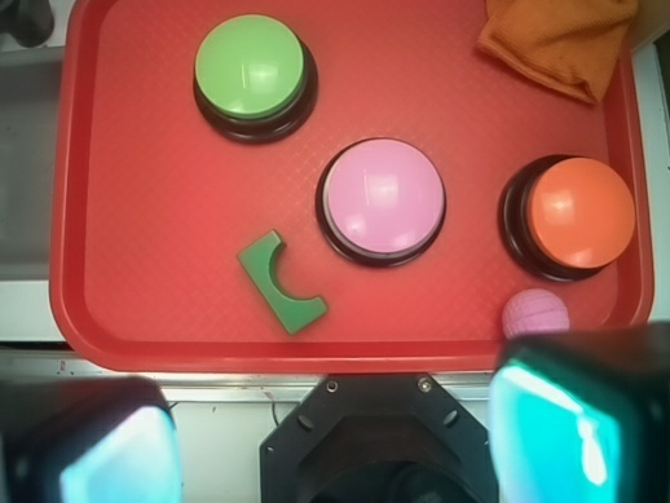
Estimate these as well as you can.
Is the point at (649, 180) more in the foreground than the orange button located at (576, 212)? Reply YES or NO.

NO

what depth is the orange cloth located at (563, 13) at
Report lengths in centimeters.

About 27.3 centimeters.

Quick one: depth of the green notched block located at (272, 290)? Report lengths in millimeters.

Roughly 269 millimeters from the viewpoint.

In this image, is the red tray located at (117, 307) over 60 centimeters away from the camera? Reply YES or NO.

NO

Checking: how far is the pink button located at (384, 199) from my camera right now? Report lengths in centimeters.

25.9 centimeters or so.

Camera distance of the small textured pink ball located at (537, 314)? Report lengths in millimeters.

That's 260 millimeters.

